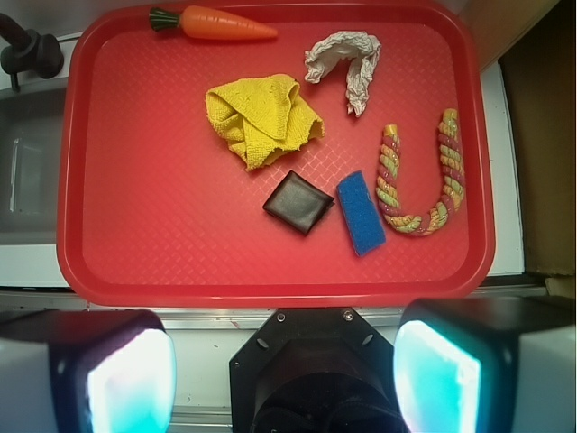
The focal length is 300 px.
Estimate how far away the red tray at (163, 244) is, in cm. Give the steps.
Physical span ≈ 42.1 cm
Edge pixels: (61, 153), (487, 153)
Span in the image = 487 - 61 = 426 px
Depth = focal length * physical span / span in the image = 300 * 42.1 / 426 = 29.6 cm
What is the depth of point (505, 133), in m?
0.293
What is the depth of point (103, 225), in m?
0.297
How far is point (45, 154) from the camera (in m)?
0.312
